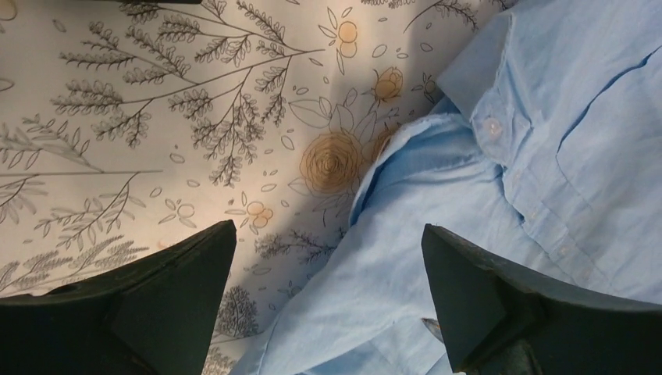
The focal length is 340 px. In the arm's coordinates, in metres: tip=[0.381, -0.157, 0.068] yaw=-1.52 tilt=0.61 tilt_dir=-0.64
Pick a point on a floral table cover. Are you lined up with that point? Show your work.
Floral table cover: at (196, 115)
Going straight down, the gripper lands at: (290, 188)
Error right in the picture ≈ -0.045 m
Error up in the picture ≈ 0.046 m
Picture right, in the arm's axes = (cos(yaw), sin(yaw)) = (cos(-1.52), sin(-1.52)) = (0.051, -0.999)
Picture up, in the arm's axes = (-sin(yaw), cos(yaw)) = (0.999, 0.051)
Move = error right · picture right + error up · picture up = -0.045 · (0.051, -0.999) + 0.046 · (0.999, 0.051) = (0.044, 0.047) m
Target = tip + move = (0.381, -0.157) + (0.044, 0.047) = (0.425, -0.110) m
Length of the move = √(0.044² + 0.047²) = 0.064 m
Lined up (within 0.02 m)? 0.064 ≥ 0.02, so no
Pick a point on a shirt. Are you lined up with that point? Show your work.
Shirt: at (559, 207)
Going straight down, the gripper lands at: (290, 188)
Error right in the picture ≈ 0.247 m
Error up in the picture ≈ -0.059 m
Picture right, in the arm's axes = (cos(yaw), sin(yaw)) = (cos(-1.52), sin(-1.52)) = (0.051, -0.999)
Picture up, in the arm's axes = (-sin(yaw), cos(yaw)) = (0.999, 0.051)
Move = error right · picture right + error up · picture up = 0.247 · (0.051, -0.999) + (-0.059) · (0.999, 0.051) = (-0.046, -0.250) m
Target = tip + move = (0.381, -0.157) + (-0.046, -0.250) = (0.335, -0.407) m
Length of the move = √((-0.046)² + (-0.250)²) = 0.254 m
Lined up (within 0.02 m)? 0.254 ≥ 0.02, so no
